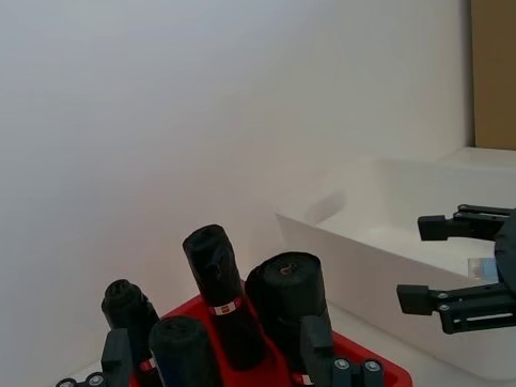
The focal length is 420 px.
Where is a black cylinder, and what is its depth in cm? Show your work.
Position in the image: (181, 347)
Edge pixels: (164, 382), (216, 363)
Apparent size = √((216 − 164)² + (382 − 363)²) = 55 px
True size ≈ 3.7 cm
Distance from the camera = focal length × true size ÷ apparent size = 420 × 3.7 ÷ 55 = 28.3 cm
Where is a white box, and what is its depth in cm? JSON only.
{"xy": [354, 219], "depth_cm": 61.5}
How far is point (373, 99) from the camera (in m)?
0.69
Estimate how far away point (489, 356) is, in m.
0.34
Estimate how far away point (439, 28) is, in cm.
73.6
